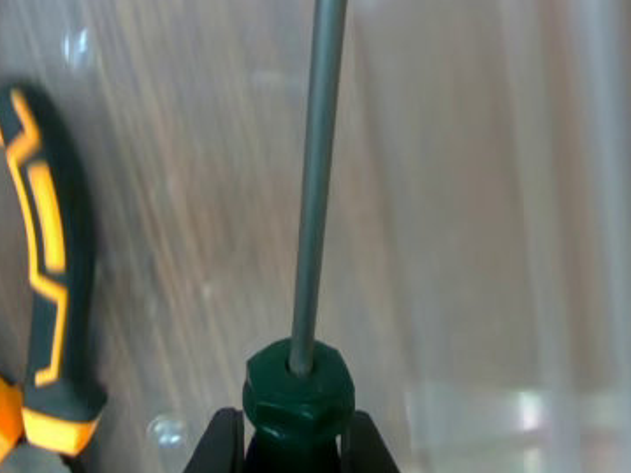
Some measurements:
For pixel column 181, row 146 versus pixel column 556, row 336, closer to the camera is pixel column 181, row 146.
For pixel column 594, row 278 versus pixel column 248, row 16, closer to the camera is pixel column 248, row 16.
The estimated distance from pixel column 617, row 247 to pixel column 556, row 336 is 3.7 centimetres.
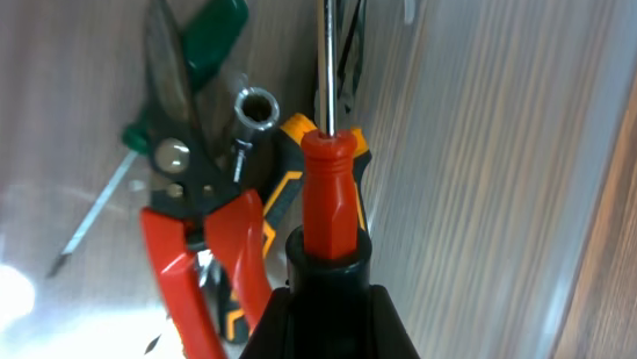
For the green-handled screwdriver at column 210, row 24 versus the slim steel screwdriver at column 332, row 195, closer to the camera is the slim steel screwdriver.
For pixel column 480, row 173 versus pixel column 84, row 222, closer to the camera is pixel column 84, row 222.
The estimated distance from the slim steel screwdriver at column 332, row 195 to the green-handled screwdriver at column 210, row 24 is 9.8 centimetres.
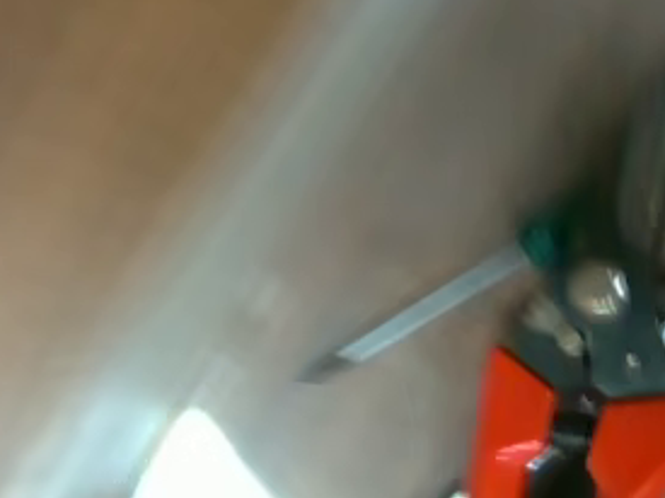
The estimated distance from pixel column 310, row 66 to pixel column 110, row 487 is 12.1 centimetres.
